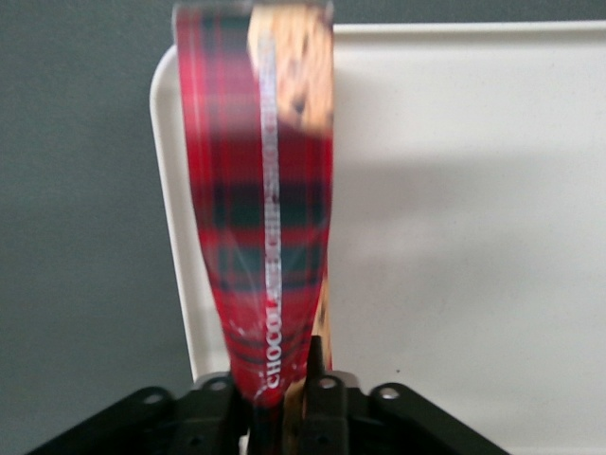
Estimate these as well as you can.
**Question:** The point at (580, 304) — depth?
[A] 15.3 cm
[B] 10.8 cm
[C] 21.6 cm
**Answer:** [C] 21.6 cm

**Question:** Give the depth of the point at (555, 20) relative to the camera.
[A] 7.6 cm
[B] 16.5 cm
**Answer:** [B] 16.5 cm

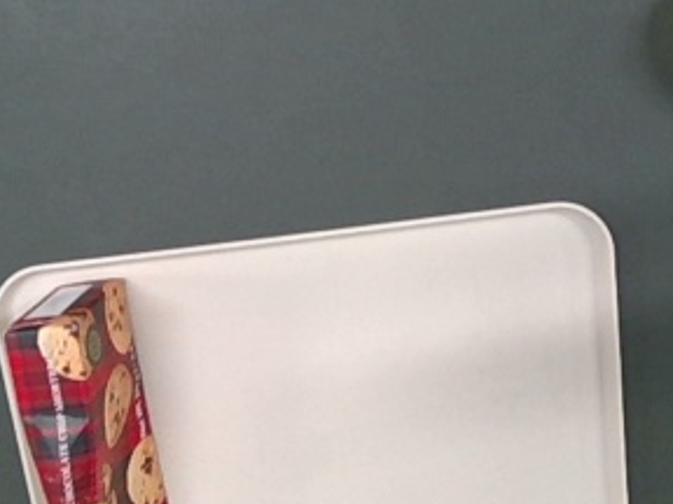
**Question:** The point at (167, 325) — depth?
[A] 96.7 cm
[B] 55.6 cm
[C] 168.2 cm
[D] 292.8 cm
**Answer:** [B] 55.6 cm

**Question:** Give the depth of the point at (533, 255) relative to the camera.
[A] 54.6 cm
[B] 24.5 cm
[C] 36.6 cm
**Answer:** [A] 54.6 cm

